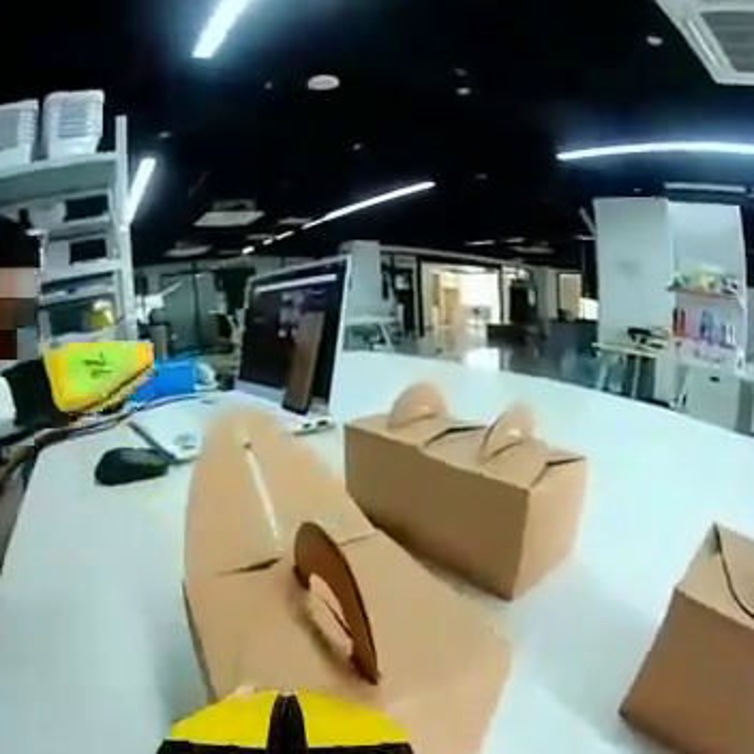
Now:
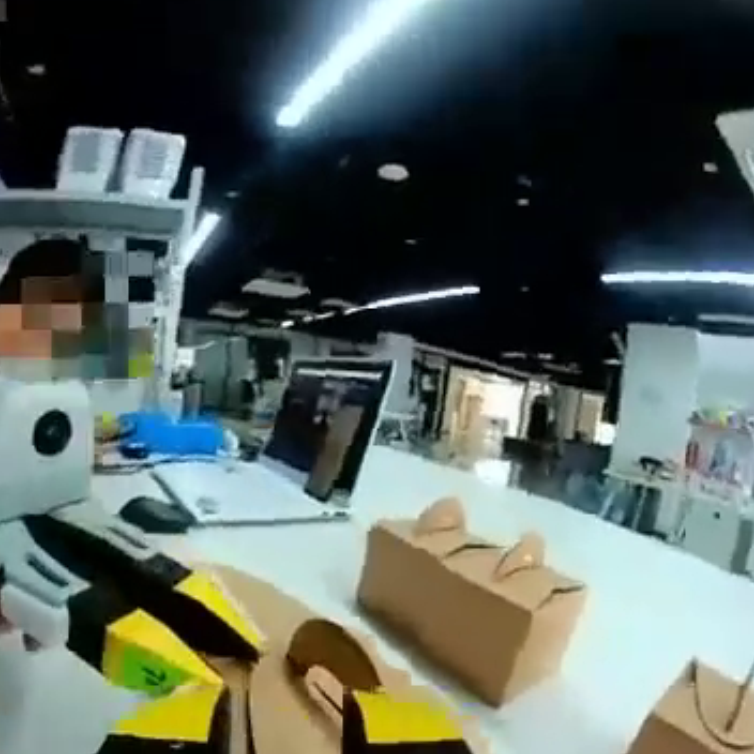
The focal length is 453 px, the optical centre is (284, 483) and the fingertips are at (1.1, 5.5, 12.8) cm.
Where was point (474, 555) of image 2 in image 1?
[457, 439]
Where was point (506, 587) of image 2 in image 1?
[495, 467]
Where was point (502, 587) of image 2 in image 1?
[490, 468]
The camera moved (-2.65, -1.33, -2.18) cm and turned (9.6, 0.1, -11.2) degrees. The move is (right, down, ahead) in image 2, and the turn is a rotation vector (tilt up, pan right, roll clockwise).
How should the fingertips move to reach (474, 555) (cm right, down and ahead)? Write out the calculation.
Same point in image 1: (457, 439)
Lens distortion: too large to triangulate
Estimated depth ≈ 34.7 cm
Right of the camera ≈ 15.6 cm
Down from the camera ≈ 6.0 cm
From the fingertips = (right, down, depth) - fingertips = (15.6, 6.0, 34.7) - (1.1, 5.5, 12.8) = (14.5, 0.5, 21.9) cm
Between the fingers? no
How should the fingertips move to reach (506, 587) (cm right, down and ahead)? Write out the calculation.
Same point in image 1: (495, 467)
Lens distortion: too large to triangulate
Estimated depth ≈ 29.1 cm
Right of the camera ≈ 15.9 cm
Down from the camera ≈ 7.5 cm
From the fingertips = (right, down, depth) - fingertips = (15.9, 7.5, 29.1) - (1.1, 5.5, 12.8) = (14.8, 2.0, 16.3) cm
Between the fingers? no
